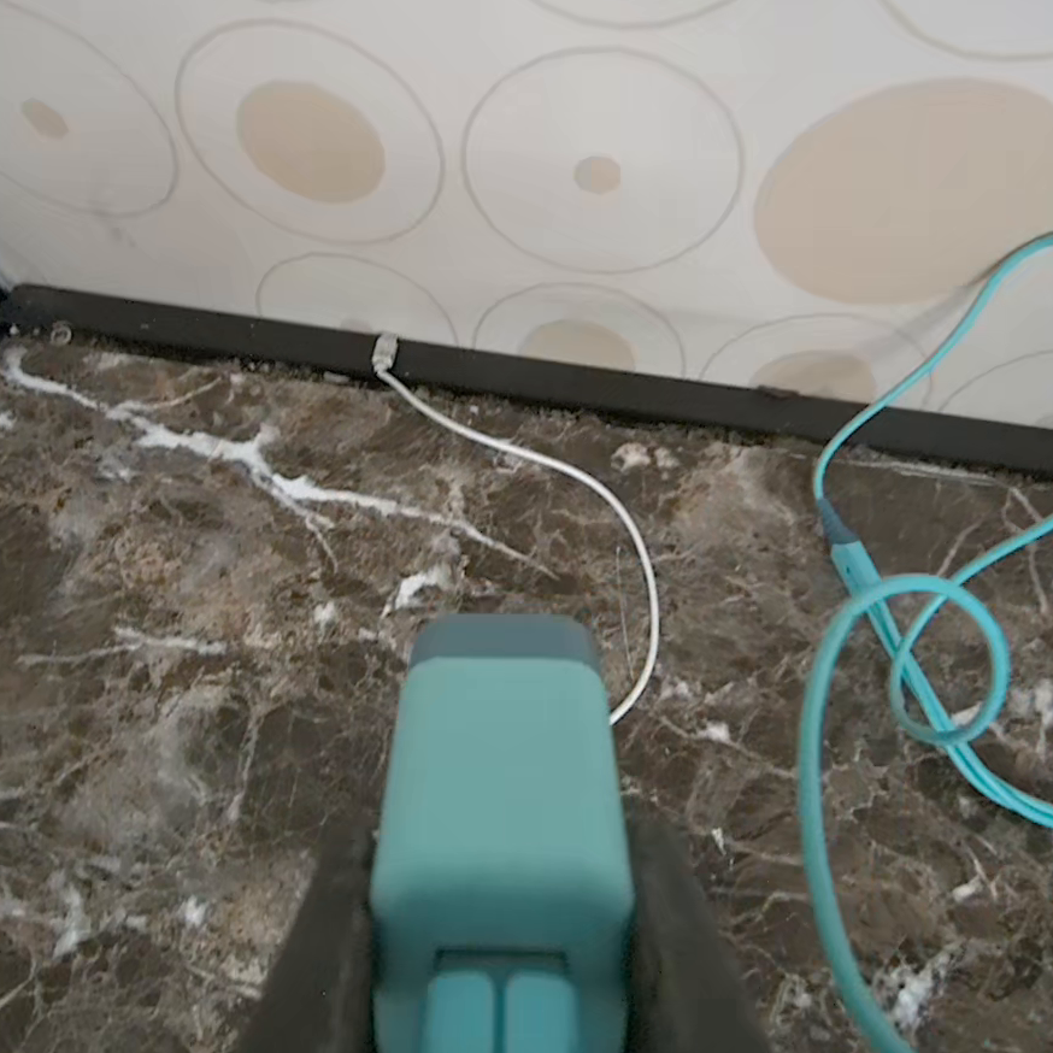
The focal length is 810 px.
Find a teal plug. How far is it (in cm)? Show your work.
Location: (500, 880)
Edges: (371, 874), (631, 874)
Apparent size = 631 - 371 = 260 px
Actual size: about 2.5 cm
Distance = focal length * actual size / apparent size = 810 * 2.5 / 260 = 7.8 cm
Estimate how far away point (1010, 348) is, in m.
0.345
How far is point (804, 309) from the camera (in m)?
0.348
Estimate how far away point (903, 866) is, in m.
0.284
